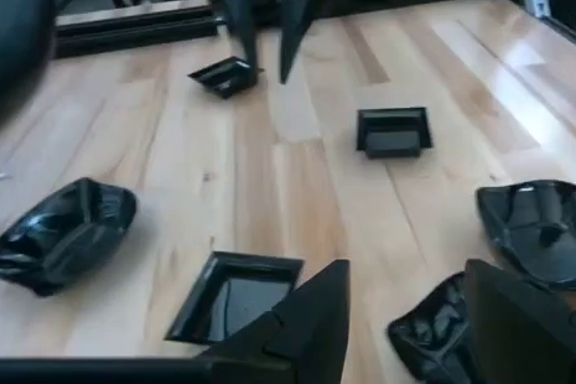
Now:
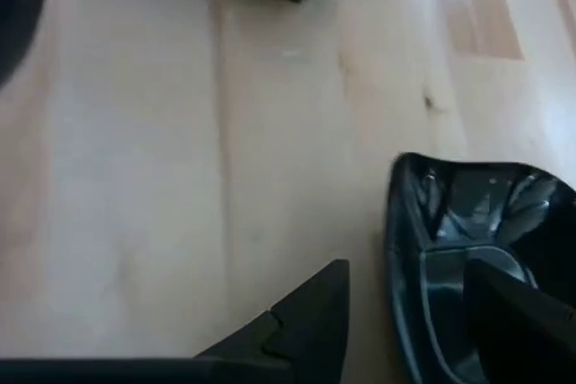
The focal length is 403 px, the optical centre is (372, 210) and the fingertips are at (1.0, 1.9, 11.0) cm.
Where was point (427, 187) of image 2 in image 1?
[498, 200]
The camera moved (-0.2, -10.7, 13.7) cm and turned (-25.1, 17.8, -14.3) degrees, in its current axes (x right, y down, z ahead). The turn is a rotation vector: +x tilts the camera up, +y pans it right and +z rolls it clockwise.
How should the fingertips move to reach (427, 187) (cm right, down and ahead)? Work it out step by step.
Match in image 1: (498, 200)
Lens distortion: small
Without the rotation = (498, 200) rotated by (25.1, -17.8, 14.3) degrees = (396, 34)
Disparity in y = 34 - 187 = -153 px
Pixels from centre = 34 - 210 = -176 px
Depth = (focal length × move down - pixels from centre × move ahead) / disparity = (403 × (-10.7) - (-176) × 13.7) / (-153) = (-4312.1 - (-2411.2)) / (-153) = -1900.9 / (-153) = 12.4 cm
Right of the camera = (x - centre x) × depth / focal length = (427 - 372) × 12.4 / 403 = 1.7 cm
Down from the camera = (y - centre y) × depth / focal length = (187 - 210) × 12.4 / 403 = -0.7 cm
Offset = (right, down, depth) - fingertips = (1.7, -0.7, 12.4) - (1.0, 1.9, 11.0) = (0.7, -2.6, 1.4) cm
Between the fingers? no
